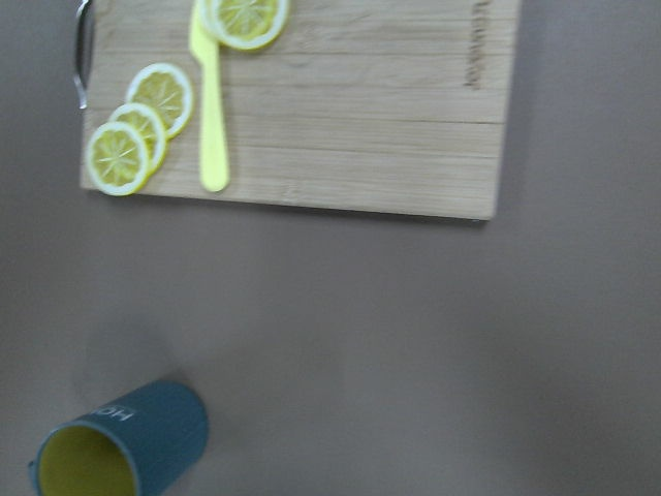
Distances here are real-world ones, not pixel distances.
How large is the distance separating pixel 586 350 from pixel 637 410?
51mm

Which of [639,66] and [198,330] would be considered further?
[198,330]

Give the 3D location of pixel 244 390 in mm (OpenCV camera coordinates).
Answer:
(-71, 117, 388)

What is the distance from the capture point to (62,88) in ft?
1.368

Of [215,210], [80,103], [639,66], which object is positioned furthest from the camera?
[80,103]

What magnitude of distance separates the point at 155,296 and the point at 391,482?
0.793 feet

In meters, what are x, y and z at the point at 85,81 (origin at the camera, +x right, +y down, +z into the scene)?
(-0.213, -0.143, 0.411)

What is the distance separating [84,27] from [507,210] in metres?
0.380

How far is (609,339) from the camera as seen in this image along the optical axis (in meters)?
0.324

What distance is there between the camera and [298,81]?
1.143ft

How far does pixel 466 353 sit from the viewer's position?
0.346 m

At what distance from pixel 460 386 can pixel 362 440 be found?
8.6cm

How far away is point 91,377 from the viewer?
1.386ft

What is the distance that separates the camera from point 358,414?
366 millimetres

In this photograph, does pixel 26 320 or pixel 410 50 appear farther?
pixel 26 320

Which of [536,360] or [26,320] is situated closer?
[536,360]

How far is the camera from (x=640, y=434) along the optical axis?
32.1 centimetres

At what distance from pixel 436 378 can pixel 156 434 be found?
204 millimetres

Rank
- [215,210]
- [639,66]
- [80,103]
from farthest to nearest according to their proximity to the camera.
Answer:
[80,103] > [215,210] > [639,66]

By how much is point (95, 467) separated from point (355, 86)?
0.344 metres

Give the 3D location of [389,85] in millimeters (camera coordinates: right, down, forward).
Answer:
(41, -113, 334)

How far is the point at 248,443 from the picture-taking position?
38.9 centimetres

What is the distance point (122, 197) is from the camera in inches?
16.03
